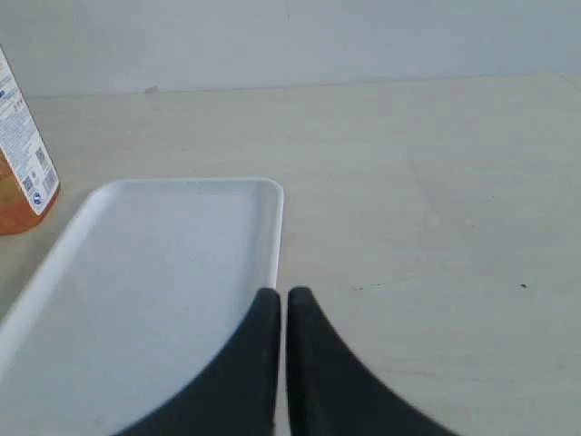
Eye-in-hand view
Could you check if the surface at (161,258) is closer to the camera than 200 millimetres?
=> nope
Hey, which is nearer the camera, the surface at (221,309) or the surface at (548,167)?
=> the surface at (221,309)
What is the distance between the camera and the surface at (221,229)?
=> 408 millimetres
